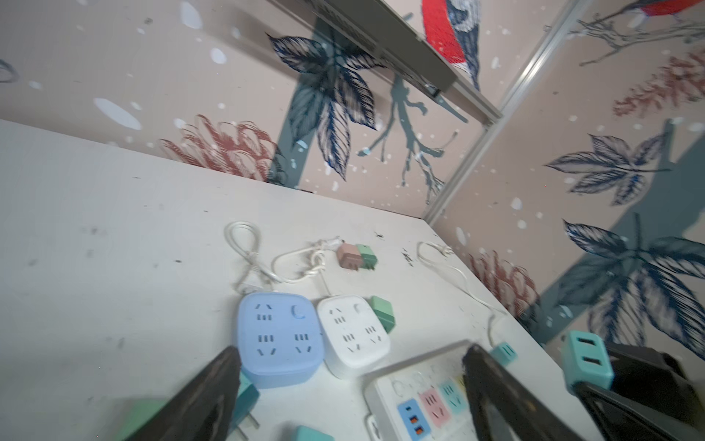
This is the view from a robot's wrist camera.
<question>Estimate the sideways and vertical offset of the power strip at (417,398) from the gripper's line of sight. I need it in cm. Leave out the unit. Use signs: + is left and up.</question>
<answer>[-8.4, -23.7]</answer>
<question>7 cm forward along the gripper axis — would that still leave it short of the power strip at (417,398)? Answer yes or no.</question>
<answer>yes</answer>
